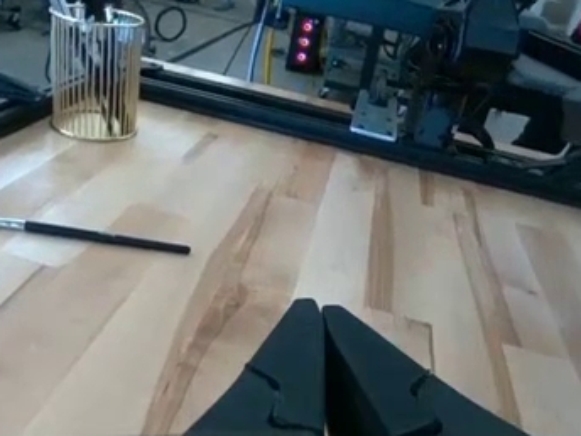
From the look of it, the point at (514, 335) is 349 millimeters from the camera.
From the look of it, the point at (80, 16) is 451 millimeters from the camera.
From the look of it, the point at (480, 245) is 450 millimeters from the camera.
From the look of it, the point at (340, 370) is 82 millimeters from the camera.
From the look of it, the point at (385, 234) is 435 millimeters from the camera.
From the look of it, the point at (369, 166) is 560 millimeters from the camera.
